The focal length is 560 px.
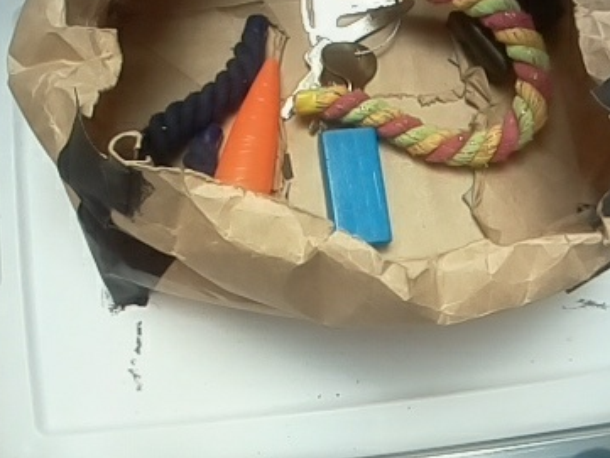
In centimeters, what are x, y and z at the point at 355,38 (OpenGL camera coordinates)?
(2.8, 10.6, -32.2)

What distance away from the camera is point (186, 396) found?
11.15 inches

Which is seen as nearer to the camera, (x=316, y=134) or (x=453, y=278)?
(x=453, y=278)

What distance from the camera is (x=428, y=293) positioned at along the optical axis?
0.632ft

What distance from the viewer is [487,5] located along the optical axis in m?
0.278

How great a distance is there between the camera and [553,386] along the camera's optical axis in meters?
0.275

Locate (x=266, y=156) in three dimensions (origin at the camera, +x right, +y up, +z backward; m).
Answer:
(-0.020, 0.037, -0.293)

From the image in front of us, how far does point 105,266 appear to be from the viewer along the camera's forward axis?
28.4 cm

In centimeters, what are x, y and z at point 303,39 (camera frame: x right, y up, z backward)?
(-0.1, 10.5, -32.3)

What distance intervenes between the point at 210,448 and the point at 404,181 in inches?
6.82

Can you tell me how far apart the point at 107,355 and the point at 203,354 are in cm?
5.1

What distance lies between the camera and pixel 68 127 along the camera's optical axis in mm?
210

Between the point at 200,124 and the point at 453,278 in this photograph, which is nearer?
the point at 453,278

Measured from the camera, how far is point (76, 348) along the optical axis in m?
0.291

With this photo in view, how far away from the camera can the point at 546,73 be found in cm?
27.9

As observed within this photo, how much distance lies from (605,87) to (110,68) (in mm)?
189

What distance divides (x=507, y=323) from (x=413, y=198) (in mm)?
83

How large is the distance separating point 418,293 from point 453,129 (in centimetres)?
14.5

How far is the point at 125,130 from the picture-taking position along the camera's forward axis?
1.031 ft

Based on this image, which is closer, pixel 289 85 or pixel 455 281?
pixel 455 281

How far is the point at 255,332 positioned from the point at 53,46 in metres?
0.157
